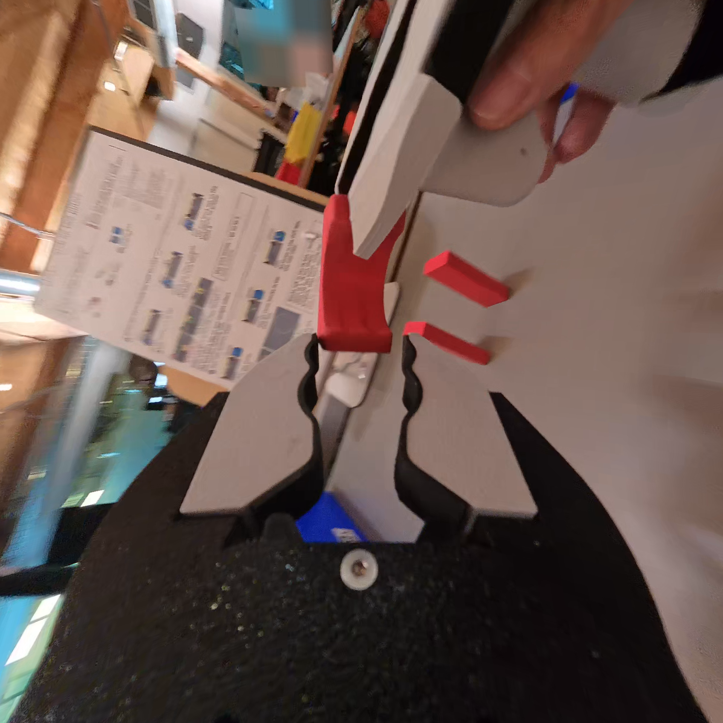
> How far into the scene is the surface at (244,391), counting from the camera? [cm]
Close to 9.2 cm.
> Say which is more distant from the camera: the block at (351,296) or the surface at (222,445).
The farther one is the block at (351,296).
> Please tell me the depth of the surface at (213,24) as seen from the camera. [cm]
Estimated at 498.0 cm.
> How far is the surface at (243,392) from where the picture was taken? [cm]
Its depth is about 9.1 cm.
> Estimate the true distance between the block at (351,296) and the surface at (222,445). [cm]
About 7.8 cm apart.
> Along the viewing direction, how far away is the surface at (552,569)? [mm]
The surface at (552,569) sits about 52 mm away.
